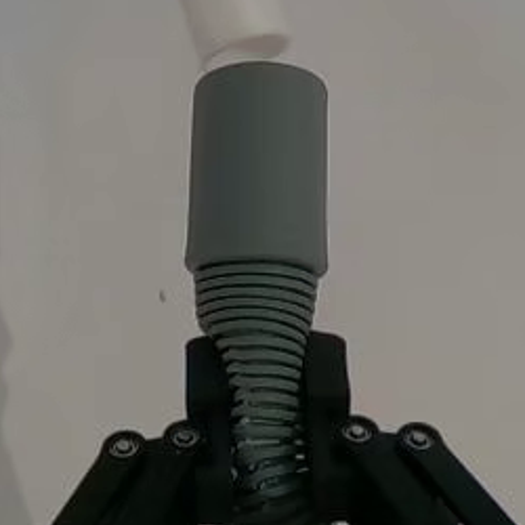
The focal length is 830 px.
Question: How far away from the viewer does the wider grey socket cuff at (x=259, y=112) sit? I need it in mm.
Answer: 170 mm or so.

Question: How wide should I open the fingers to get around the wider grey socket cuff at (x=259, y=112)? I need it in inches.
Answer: Somewhere near 1.1 in.

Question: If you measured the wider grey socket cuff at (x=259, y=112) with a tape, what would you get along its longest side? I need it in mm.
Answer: My estimate is 43 mm.

